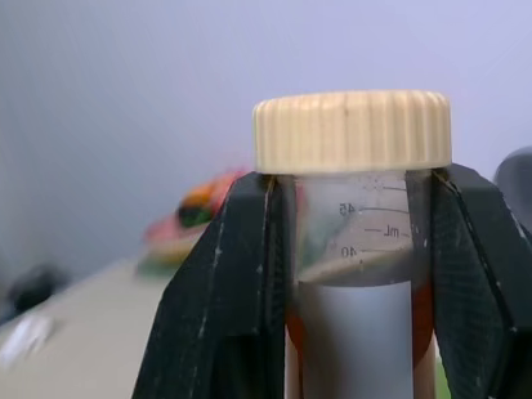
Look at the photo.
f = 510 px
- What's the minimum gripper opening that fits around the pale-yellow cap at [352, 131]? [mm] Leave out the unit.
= 12
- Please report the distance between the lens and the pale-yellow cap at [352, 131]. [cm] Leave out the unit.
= 7.7
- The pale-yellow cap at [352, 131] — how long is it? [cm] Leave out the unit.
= 3.3
